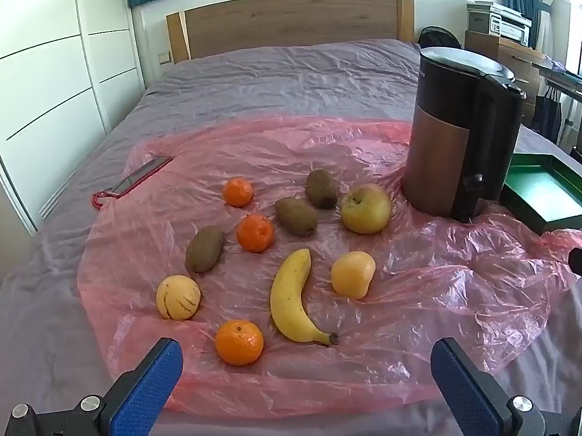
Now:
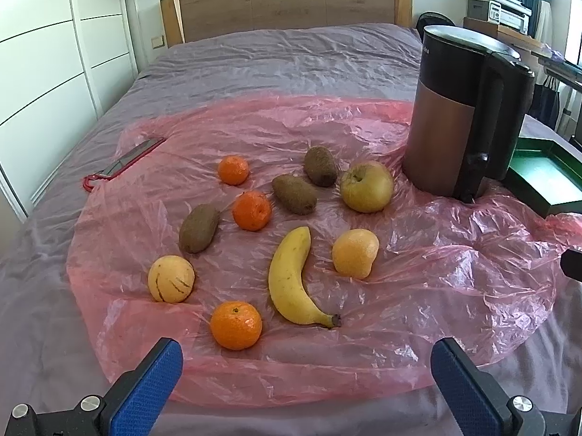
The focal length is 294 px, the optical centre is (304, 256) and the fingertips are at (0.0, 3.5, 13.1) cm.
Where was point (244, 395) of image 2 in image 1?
[246, 408]
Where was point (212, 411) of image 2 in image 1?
[217, 422]
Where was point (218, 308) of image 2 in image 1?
[222, 326]
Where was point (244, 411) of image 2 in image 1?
[246, 422]
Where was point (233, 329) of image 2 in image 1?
[236, 346]
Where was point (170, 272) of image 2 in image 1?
[177, 291]
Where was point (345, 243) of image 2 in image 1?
[343, 265]
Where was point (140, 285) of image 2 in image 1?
[149, 302]
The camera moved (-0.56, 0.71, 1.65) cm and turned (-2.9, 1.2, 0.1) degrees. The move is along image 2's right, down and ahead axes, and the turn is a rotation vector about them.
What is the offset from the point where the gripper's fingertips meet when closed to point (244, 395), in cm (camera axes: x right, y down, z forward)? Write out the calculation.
Match in image 1: (246, 408)
Lens distortion: too large to triangulate
Estimated depth ≈ 19.9 cm
Right of the camera ≈ -4.5 cm
Down from the camera ≈ 10.4 cm
From the fingertips = (right, down, depth) - fingertips = (-4.5, 10.4, 19.9) - (0.0, 3.5, 13.1) = (-4.5, 6.9, 6.8) cm
Between the fingers? no
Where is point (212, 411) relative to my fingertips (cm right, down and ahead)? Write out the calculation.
Match in image 1: (217, 422)
Lens distortion: too large to triangulate
Estimated depth ≈ 19.1 cm
Right of the camera ≈ -6.9 cm
Down from the camera ≈ 11.7 cm
From the fingertips = (right, down, depth) - fingertips = (-6.9, 11.7, 19.1) - (0.0, 3.5, 13.1) = (-6.9, 8.2, 6.0) cm
Between the fingers? no
